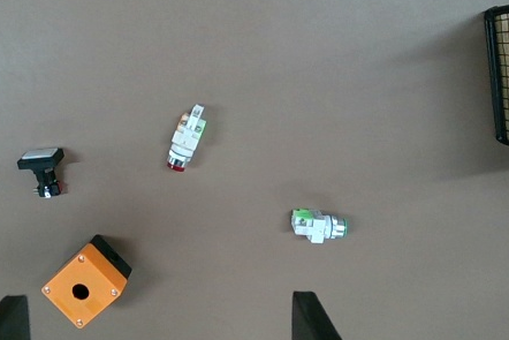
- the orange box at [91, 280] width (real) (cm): 9.8
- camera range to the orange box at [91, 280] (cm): 54.9
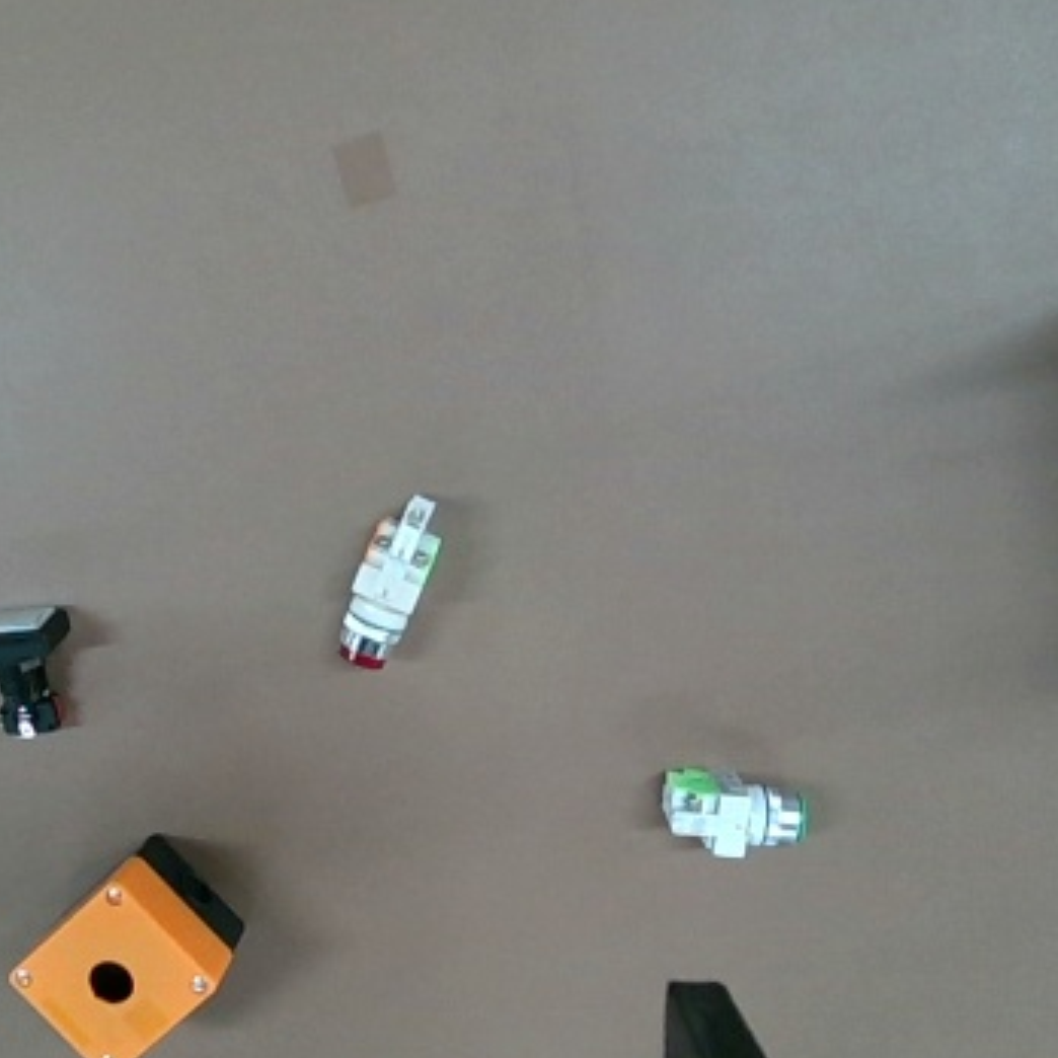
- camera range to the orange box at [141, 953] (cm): 55.5
